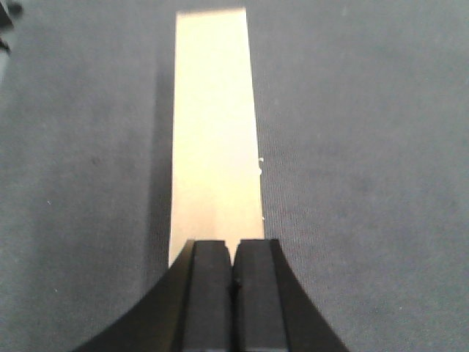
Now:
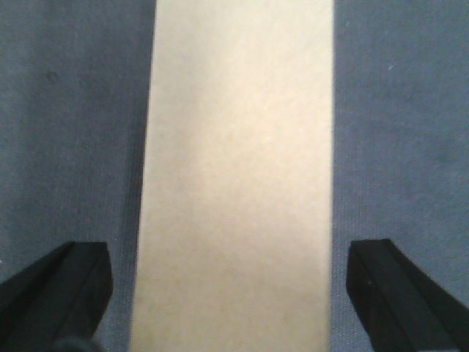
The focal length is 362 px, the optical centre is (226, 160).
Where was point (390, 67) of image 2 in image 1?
[318, 135]
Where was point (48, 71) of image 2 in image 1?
[93, 158]
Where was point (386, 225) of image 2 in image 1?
[333, 237]
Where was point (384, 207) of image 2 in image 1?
[330, 225]
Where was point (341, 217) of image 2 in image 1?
[301, 235]
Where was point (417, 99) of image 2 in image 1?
[339, 153]
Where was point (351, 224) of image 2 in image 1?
[308, 239]
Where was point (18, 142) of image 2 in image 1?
[72, 205]
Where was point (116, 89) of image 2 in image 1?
[138, 164]
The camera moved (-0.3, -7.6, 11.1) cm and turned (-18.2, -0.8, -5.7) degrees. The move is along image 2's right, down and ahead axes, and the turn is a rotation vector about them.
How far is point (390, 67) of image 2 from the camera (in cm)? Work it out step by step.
In image 1: (318, 135)
Lens distortion: small
With the camera's turn undone = (318, 135) rotated by (18.2, 0.8, 5.7) degrees = (339, 23)
Disparity in x = 339 − 390 = -51 px
Pixels from centre = 339 − 226 = 113 px
Depth = (focal length × move right − pixels from centre × move ahead) / disparity = (362 × (-0.3) − 113 × 11.1) / (-51) = (-108.6 − 1254.3) / (-51) = -1362.9 / (-51) = 26.7 cm
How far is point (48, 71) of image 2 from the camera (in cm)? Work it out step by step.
In image 1: (93, 158)
Lens distortion: small
With the camera's turn undone = (93, 158) rotated by (18.2, 0.8, 5.7) degrees = (98, 25)
Disparity in x = 98 − 48 = 50 px
Pixels from centre = 98 − 226 = -128 px
Depth = (focal length × move right − pixels from centre × move ahead) / disparity = (362 × (-0.3) − (-128) × 11.1) / 50 = (-108.6 − (-1420.8)) / 50 = 1312.2 / 50 = 26.2 cm
